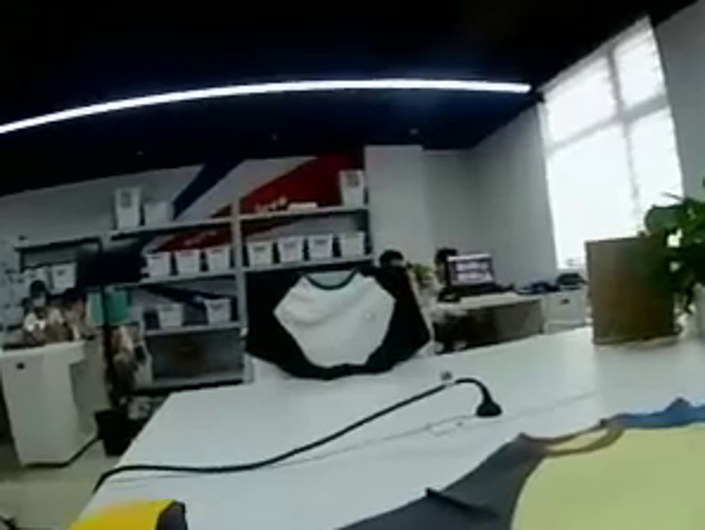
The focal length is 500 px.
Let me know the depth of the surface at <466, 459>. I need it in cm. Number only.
50.7
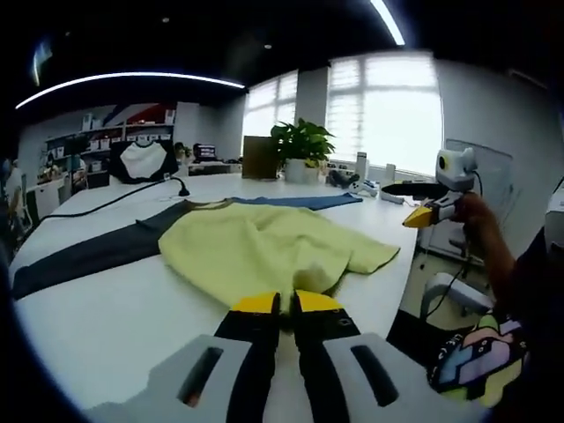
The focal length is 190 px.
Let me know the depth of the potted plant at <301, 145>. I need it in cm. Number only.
95.6
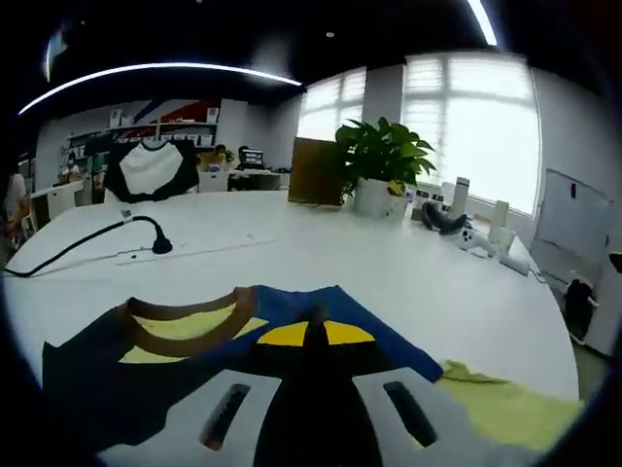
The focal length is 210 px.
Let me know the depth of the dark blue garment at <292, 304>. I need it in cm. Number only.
19.8
